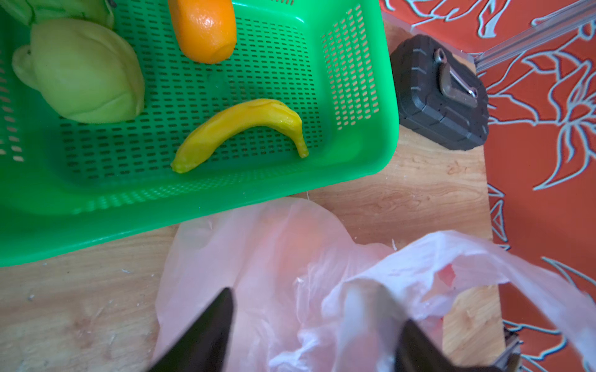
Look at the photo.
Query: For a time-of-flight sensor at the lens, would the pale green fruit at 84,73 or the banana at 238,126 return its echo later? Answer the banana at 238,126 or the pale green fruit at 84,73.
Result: the banana
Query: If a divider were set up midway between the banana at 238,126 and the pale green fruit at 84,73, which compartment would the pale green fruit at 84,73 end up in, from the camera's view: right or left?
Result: left
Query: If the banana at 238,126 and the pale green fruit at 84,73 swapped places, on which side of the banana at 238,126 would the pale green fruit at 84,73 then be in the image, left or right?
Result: right
